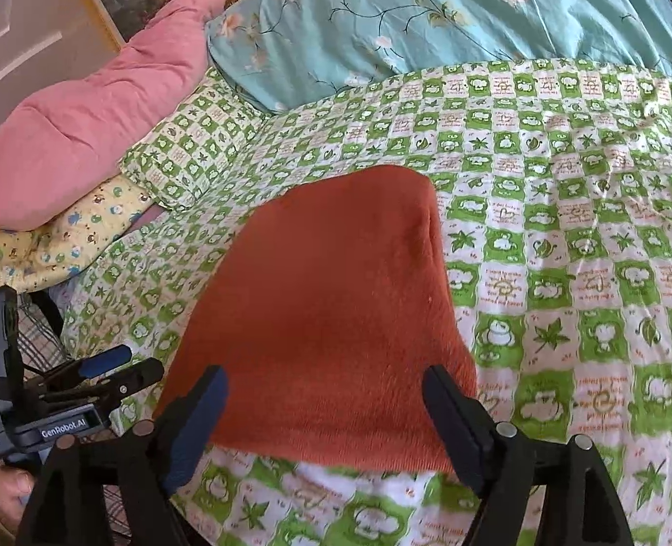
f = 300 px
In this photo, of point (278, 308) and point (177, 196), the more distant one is point (177, 196).
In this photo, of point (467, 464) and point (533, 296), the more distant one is point (533, 296).
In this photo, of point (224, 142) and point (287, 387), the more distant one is point (224, 142).
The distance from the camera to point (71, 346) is 40.4 cm.
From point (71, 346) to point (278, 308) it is 51.9 cm.
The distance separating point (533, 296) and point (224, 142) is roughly 67.0 cm.
